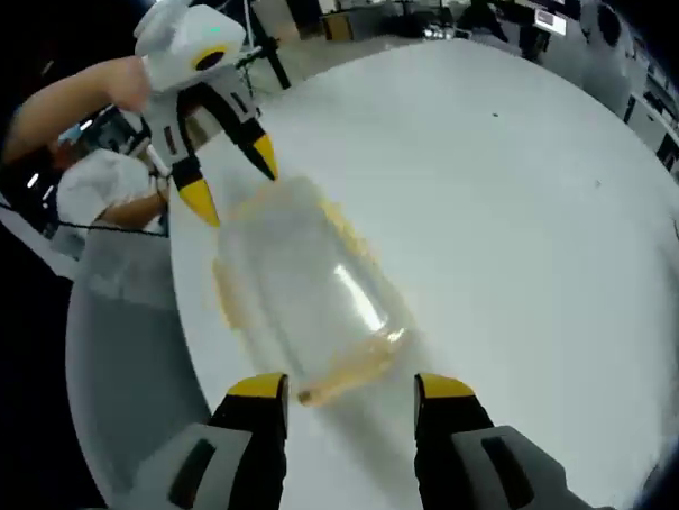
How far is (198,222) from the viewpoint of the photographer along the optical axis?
35.4cm

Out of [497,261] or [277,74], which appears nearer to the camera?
[497,261]

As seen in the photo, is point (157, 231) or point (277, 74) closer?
point (157, 231)

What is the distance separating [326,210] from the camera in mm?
280

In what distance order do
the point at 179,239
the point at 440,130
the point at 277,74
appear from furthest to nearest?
the point at 277,74 → the point at 179,239 → the point at 440,130

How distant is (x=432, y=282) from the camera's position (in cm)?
20.7

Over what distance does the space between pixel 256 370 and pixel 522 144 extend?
467 millimetres

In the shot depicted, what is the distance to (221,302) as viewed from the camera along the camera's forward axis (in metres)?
0.265

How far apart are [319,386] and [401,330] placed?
0.090 m

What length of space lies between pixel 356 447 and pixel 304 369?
0.089 m

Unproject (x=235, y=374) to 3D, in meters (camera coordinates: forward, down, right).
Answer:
(0.218, 0.129, -0.116)

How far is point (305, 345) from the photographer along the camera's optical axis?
213 millimetres

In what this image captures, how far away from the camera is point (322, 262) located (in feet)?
0.818

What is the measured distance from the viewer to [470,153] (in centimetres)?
26.6

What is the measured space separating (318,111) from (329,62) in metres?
2.574

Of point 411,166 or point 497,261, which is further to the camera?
point 411,166

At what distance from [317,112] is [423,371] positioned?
0.463 meters

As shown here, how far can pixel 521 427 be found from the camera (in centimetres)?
11.8

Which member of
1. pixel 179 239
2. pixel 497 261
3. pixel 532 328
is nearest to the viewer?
pixel 532 328

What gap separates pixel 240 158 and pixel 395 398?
45.5 centimetres

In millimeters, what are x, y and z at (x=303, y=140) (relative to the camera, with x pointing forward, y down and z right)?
(370, -194, -62)

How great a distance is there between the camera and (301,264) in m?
0.256

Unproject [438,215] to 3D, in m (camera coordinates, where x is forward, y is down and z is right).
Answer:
(0.237, -0.043, 0.106)
